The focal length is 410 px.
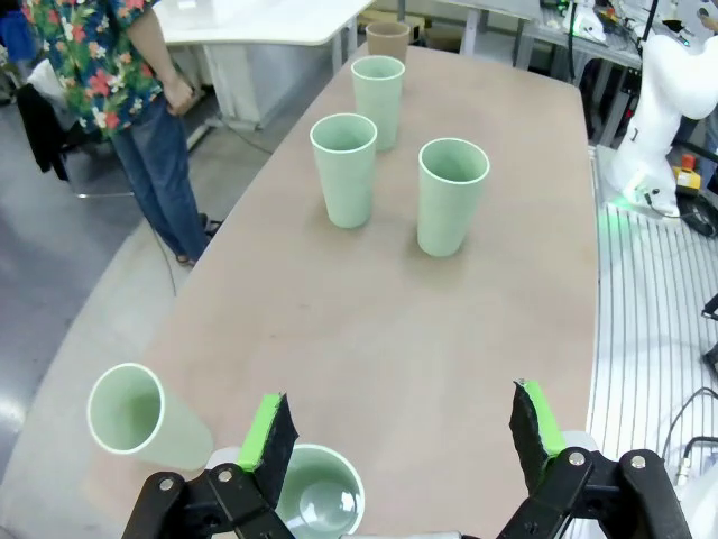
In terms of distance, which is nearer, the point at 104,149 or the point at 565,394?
the point at 565,394

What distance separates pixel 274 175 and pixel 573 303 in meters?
0.54

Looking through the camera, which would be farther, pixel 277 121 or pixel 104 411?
pixel 277 121

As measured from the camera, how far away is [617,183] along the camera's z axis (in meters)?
0.85

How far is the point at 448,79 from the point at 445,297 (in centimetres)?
61.2

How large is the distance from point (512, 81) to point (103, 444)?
3.500 feet

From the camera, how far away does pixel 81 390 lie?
1404mm

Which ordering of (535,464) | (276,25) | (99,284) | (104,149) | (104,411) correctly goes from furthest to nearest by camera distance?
(104,149) → (99,284) → (276,25) → (104,411) → (535,464)

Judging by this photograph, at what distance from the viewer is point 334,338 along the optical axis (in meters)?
0.53

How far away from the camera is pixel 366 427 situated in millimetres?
462

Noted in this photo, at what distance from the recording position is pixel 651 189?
2.637 feet

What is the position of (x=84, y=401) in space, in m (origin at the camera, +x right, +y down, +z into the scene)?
(-1.156, 0.525, 1.378)

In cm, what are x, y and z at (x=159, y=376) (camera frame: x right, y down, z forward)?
(-27.4, 13.7, 49.9)

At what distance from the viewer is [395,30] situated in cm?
74.5

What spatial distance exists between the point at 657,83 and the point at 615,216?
33.3 cm

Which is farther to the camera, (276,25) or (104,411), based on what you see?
(276,25)

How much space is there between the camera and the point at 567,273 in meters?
0.58

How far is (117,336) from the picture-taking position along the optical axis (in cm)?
155.2

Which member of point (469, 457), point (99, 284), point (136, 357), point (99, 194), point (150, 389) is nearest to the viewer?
point (150, 389)

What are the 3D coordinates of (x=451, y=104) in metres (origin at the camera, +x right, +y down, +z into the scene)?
(0.199, -0.374, 0.825)

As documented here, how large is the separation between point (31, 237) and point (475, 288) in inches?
100.30

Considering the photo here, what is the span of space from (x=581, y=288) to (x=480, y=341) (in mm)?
196

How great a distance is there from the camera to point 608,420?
578mm
